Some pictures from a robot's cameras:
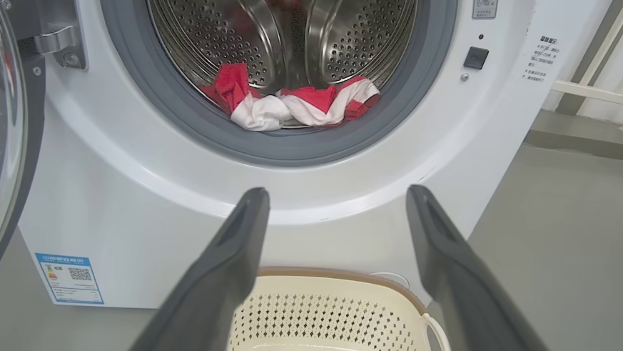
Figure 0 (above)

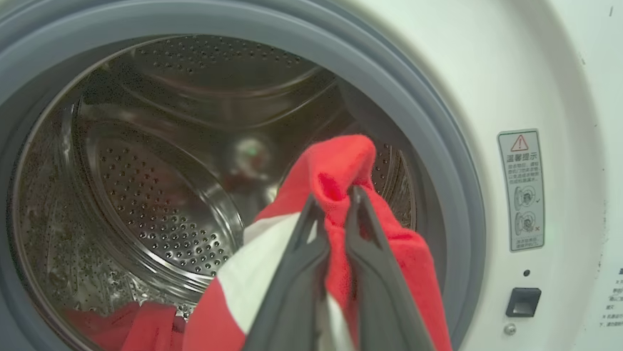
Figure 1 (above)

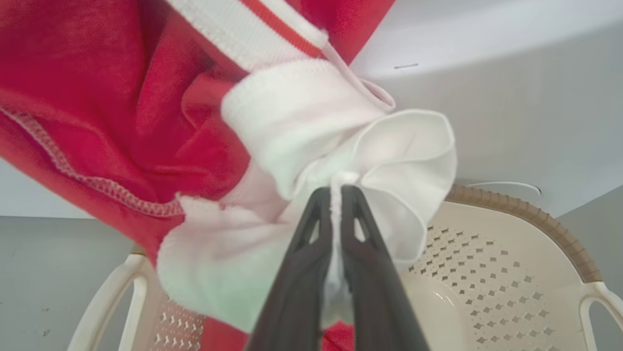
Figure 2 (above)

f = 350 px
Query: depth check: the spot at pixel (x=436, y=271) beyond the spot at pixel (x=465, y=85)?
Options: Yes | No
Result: Yes
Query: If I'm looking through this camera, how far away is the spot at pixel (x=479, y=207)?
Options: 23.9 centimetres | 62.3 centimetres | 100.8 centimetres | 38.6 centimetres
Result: 23.9 centimetres
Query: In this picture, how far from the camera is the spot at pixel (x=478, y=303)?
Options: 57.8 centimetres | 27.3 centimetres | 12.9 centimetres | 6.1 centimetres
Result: 27.3 centimetres
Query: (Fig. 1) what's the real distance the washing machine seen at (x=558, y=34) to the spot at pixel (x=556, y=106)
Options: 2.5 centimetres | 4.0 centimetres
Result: 4.0 centimetres
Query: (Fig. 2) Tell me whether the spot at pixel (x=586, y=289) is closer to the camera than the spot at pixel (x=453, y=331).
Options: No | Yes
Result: Yes
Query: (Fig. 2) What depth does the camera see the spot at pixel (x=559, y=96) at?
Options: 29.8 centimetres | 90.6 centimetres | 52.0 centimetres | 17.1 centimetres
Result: 17.1 centimetres
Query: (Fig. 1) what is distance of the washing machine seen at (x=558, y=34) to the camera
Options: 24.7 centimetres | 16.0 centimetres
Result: 16.0 centimetres
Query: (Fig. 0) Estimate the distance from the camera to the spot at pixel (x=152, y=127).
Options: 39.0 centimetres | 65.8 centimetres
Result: 39.0 centimetres
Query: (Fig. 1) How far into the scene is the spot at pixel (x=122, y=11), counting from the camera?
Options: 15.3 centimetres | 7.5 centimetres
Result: 15.3 centimetres
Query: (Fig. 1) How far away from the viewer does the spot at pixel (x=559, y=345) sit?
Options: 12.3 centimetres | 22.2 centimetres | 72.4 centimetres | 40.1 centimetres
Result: 22.2 centimetres
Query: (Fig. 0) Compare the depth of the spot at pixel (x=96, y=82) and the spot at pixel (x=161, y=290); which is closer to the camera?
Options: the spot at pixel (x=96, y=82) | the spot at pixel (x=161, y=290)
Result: the spot at pixel (x=96, y=82)
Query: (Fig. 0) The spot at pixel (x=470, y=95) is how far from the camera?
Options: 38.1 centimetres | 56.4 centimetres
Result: 38.1 centimetres
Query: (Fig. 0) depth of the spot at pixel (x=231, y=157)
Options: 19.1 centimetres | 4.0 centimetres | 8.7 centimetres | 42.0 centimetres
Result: 42.0 centimetres
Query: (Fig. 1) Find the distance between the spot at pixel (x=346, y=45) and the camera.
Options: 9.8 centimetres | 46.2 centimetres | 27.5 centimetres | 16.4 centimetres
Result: 16.4 centimetres
